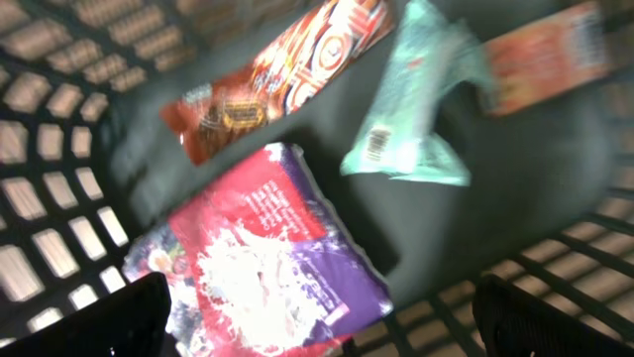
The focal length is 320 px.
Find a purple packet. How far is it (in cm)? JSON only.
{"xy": [260, 249], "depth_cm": 18.7}
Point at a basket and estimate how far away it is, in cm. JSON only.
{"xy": [50, 249], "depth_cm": 17.0}
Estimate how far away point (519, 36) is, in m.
0.206
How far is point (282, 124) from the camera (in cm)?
23.5
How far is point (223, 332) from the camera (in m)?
0.193
